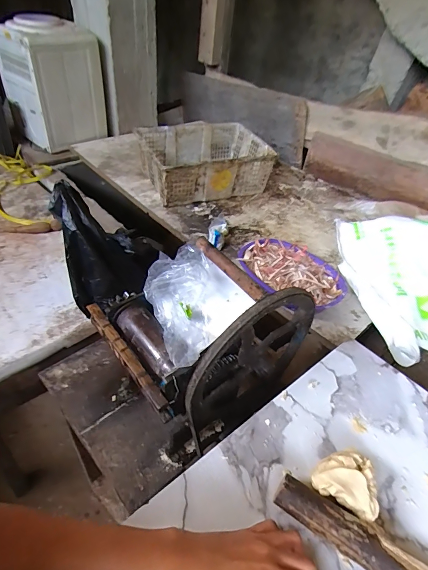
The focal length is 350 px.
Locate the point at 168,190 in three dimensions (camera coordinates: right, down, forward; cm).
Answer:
(-15.9, -33.2, 123.5)

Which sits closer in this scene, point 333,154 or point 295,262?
point 295,262

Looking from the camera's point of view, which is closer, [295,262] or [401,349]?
[401,349]

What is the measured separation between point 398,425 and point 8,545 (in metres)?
0.47

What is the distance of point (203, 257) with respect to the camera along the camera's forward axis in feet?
1.96

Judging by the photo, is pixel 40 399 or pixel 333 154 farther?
pixel 333 154

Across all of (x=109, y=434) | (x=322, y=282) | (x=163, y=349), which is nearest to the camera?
(x=163, y=349)

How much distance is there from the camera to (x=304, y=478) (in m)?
0.42

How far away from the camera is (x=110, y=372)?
2.512ft

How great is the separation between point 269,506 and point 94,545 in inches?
7.64

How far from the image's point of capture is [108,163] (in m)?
1.47

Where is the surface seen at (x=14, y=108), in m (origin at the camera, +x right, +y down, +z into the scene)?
(-0.896, -0.795, 1.576)

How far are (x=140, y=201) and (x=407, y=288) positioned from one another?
90.5cm

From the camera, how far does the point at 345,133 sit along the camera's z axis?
4.605 feet

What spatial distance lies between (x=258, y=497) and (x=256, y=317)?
0.688ft

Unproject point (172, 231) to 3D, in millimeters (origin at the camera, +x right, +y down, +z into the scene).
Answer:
(-142, -185, 1200)

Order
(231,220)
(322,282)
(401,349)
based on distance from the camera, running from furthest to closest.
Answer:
(231,220), (322,282), (401,349)

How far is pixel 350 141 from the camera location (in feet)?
4.63

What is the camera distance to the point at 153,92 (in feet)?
5.68

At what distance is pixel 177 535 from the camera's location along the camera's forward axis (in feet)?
1.07

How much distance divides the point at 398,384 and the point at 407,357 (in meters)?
0.33

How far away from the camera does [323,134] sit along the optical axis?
4.919 feet

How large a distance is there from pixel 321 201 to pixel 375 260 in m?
0.52
